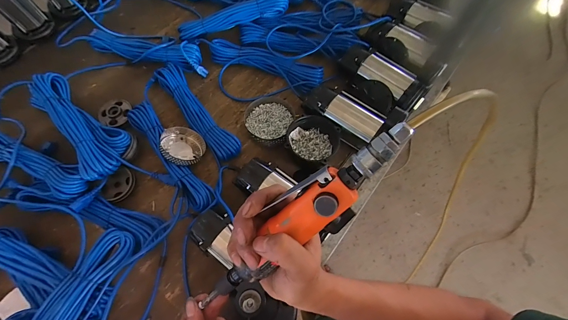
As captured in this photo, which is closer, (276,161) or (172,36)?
(276,161)

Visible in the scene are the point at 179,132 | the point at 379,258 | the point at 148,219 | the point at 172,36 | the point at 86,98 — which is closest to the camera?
the point at 148,219

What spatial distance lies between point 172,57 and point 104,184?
40.2 centimetres

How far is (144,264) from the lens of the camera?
59.8cm

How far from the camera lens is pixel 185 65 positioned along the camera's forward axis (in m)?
0.79

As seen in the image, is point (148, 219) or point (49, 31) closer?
point (148, 219)

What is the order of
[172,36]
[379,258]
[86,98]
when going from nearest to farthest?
[86,98]
[172,36]
[379,258]

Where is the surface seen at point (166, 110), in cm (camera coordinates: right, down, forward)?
(-33.9, -14.3, 75.7)

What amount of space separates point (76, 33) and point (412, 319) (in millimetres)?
1132

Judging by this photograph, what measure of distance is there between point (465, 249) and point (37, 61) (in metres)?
2.18

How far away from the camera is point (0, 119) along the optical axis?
716 mm

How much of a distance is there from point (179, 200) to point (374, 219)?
3.957 ft

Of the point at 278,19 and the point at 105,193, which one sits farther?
the point at 278,19

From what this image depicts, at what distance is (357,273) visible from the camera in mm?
1382

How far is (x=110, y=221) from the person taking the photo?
0.59 m

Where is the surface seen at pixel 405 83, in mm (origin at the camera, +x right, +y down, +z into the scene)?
(317, -201, 685)

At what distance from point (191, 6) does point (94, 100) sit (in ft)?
1.51

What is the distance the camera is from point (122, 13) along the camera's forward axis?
2.948ft

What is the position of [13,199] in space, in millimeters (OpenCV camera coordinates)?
(-636, 92, 616)

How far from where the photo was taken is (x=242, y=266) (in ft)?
0.79

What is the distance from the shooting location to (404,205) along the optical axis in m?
1.58

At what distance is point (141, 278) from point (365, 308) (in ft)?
1.72

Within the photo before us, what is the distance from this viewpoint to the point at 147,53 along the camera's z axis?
2.536 feet
